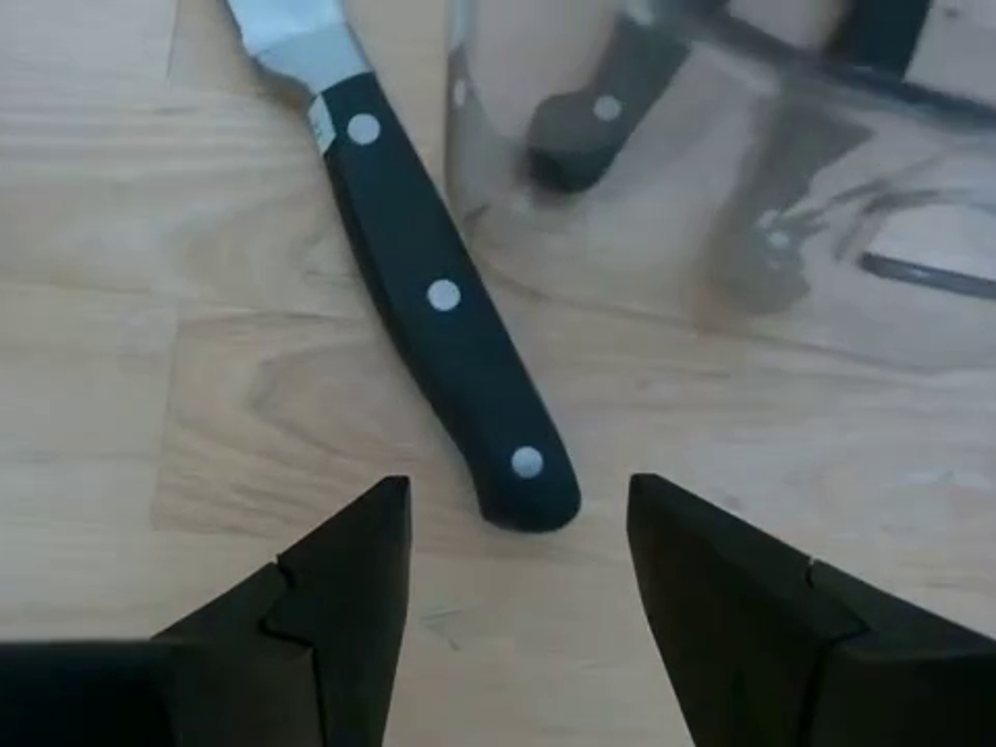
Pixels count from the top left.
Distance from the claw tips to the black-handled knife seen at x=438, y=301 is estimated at 1.9 in.
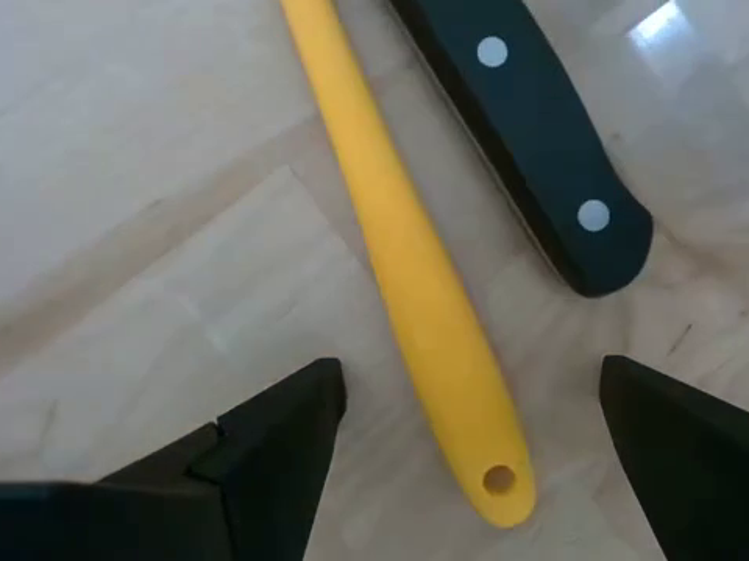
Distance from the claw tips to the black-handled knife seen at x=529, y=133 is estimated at 2.0 in.
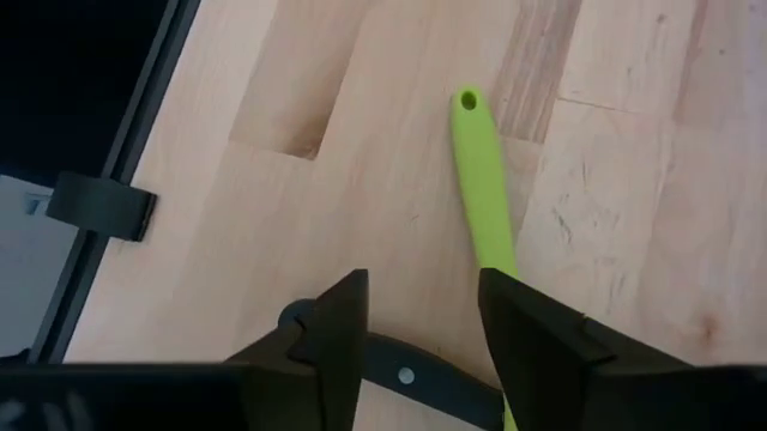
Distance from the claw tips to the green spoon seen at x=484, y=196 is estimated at 1.9 in.
